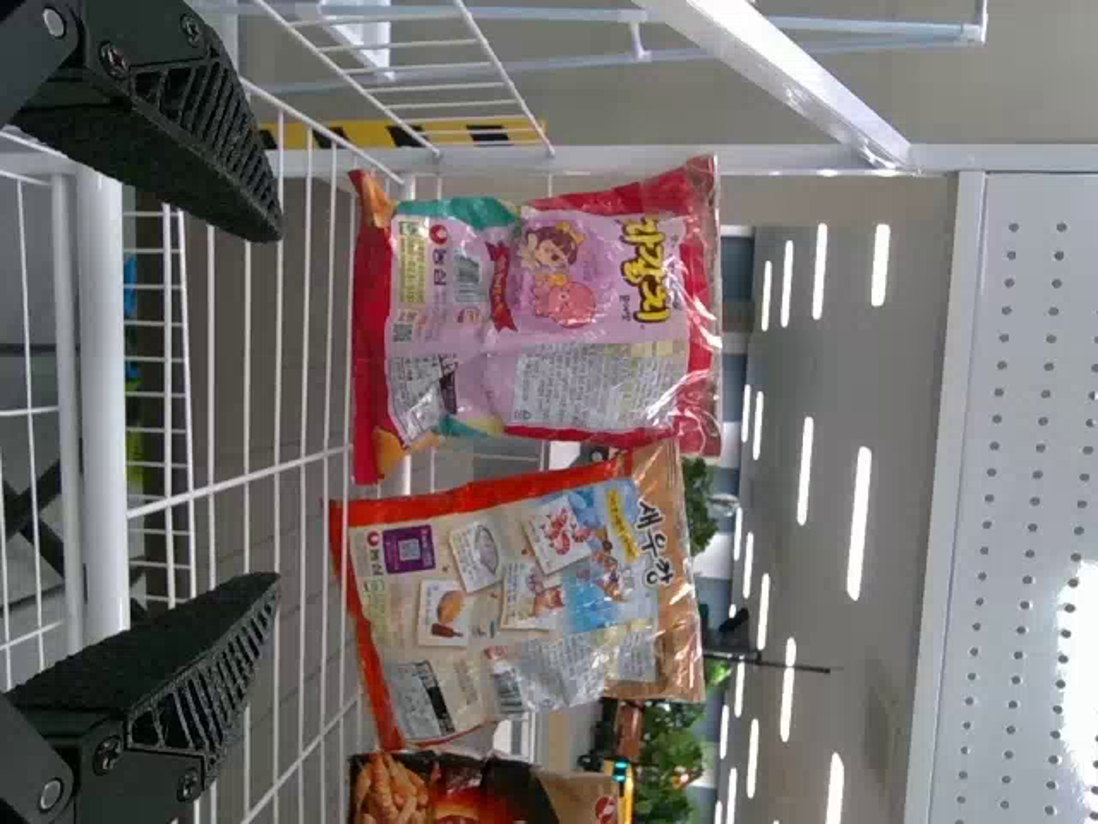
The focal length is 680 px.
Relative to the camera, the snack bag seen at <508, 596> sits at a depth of 39.0 centimeters.
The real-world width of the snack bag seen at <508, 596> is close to 14.0 centimeters.
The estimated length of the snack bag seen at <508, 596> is 20.2 centimeters.
